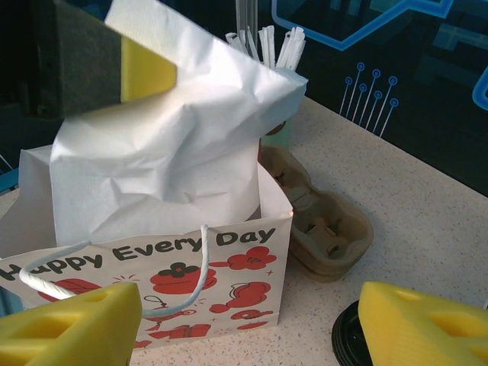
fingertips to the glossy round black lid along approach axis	15 cm
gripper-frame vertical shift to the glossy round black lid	24 cm down
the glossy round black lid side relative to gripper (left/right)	right
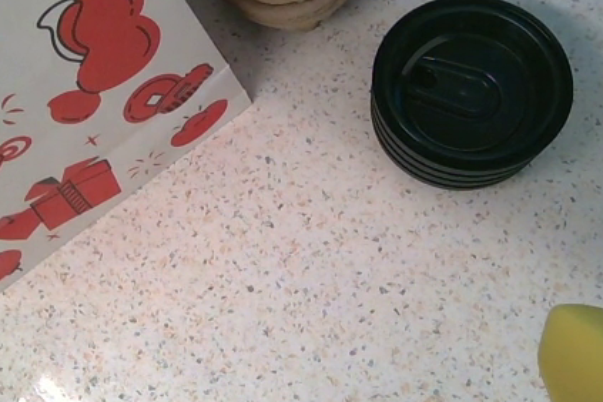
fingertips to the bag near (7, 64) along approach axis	13 cm
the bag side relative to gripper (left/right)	left
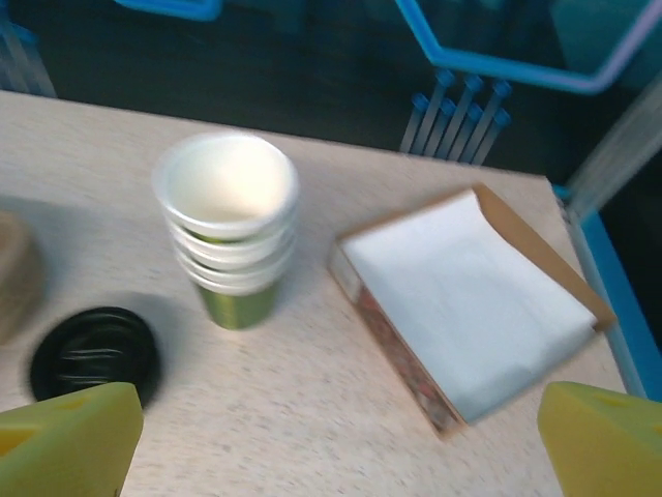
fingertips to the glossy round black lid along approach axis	19 cm
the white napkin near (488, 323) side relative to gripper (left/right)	right
